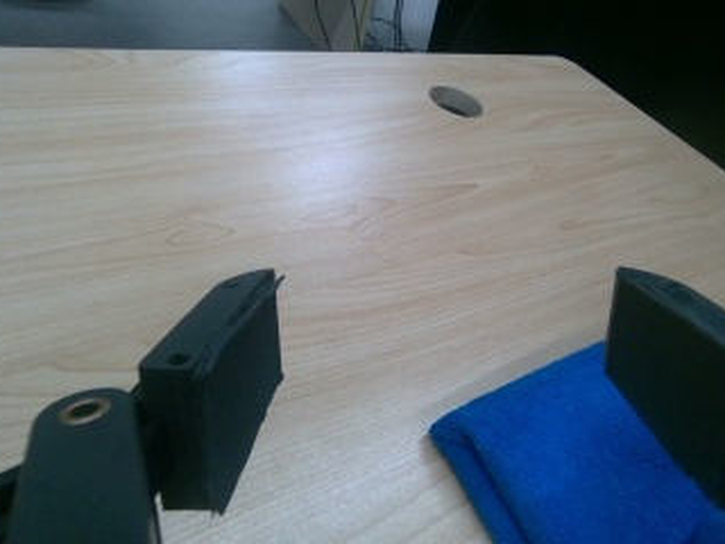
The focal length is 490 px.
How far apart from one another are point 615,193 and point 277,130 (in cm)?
26.3

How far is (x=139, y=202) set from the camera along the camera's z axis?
0.250m

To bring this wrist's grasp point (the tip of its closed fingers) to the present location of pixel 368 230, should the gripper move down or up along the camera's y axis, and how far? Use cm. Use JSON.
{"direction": "up", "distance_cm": 3.1}

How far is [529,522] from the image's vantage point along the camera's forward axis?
0.165 meters

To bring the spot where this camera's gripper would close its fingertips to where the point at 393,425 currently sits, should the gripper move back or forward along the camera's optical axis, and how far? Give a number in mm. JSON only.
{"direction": "forward", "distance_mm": 87}

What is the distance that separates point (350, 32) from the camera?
1619mm

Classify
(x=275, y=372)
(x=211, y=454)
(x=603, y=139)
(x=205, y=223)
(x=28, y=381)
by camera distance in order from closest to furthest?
(x=211, y=454) → (x=275, y=372) → (x=28, y=381) → (x=205, y=223) → (x=603, y=139)

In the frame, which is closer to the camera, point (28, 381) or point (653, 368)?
point (653, 368)

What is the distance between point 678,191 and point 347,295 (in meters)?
0.340

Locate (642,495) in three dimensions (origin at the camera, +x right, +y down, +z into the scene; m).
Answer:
(0.108, 0.086, 0.181)

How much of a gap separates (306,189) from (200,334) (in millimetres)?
221

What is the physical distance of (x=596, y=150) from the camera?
423mm

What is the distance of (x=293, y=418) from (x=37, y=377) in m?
0.092

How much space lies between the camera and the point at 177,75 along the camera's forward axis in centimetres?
33.7

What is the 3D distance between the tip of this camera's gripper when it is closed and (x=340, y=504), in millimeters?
100

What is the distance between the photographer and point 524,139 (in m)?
0.403

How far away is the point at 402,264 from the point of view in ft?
0.869

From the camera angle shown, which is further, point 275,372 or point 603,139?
point 603,139

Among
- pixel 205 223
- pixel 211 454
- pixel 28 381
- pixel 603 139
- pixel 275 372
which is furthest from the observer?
pixel 603 139

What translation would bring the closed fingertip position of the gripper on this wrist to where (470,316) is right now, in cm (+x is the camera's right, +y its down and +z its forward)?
(3.9, 1.5, 13.8)

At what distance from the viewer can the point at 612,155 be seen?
427mm

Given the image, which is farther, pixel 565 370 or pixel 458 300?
pixel 458 300

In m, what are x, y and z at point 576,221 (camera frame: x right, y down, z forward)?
(0.151, -0.036, 0.337)

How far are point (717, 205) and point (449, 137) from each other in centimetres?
25.3

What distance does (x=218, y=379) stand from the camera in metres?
0.072

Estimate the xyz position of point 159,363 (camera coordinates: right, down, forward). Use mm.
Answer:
(-27, 12, 68)

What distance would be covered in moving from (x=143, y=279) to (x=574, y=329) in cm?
21.7
